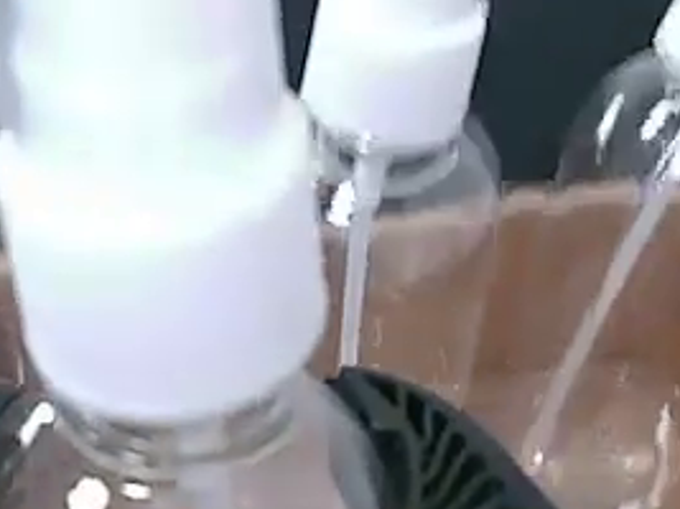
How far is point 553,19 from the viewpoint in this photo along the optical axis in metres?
0.344

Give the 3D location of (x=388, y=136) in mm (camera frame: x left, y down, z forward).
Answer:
(-7, -17, 164)

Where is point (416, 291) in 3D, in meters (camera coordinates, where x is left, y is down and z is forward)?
(-0.012, 0.006, 0.185)

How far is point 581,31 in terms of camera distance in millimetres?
341

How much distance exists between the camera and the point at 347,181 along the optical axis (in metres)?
0.172

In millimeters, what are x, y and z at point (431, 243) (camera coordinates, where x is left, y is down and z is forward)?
(-14, -2, 179)

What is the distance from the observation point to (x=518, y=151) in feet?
1.021

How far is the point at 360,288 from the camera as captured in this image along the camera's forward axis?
7.14 inches

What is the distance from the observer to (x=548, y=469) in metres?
0.237

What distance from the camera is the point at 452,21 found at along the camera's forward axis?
6.14 inches

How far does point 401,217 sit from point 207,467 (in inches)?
3.22

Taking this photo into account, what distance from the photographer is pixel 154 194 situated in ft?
0.262

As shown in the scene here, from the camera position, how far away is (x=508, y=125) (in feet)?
1.037
